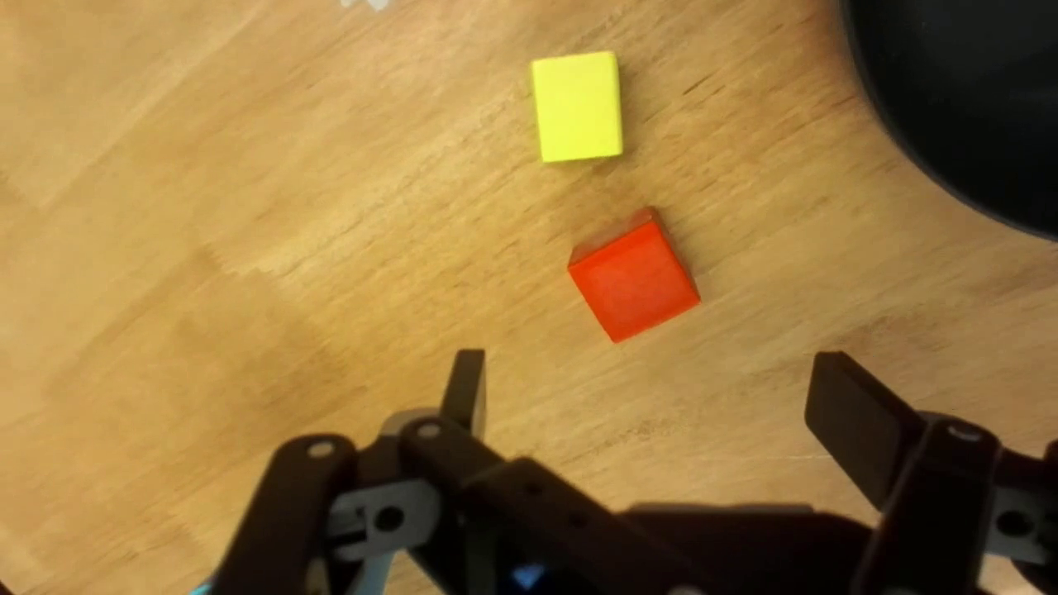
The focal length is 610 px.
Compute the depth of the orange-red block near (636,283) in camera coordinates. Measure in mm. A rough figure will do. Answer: 221
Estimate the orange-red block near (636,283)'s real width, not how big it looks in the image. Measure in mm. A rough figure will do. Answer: 37
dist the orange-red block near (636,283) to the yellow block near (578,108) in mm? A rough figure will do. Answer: 65
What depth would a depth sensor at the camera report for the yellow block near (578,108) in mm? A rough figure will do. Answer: 204
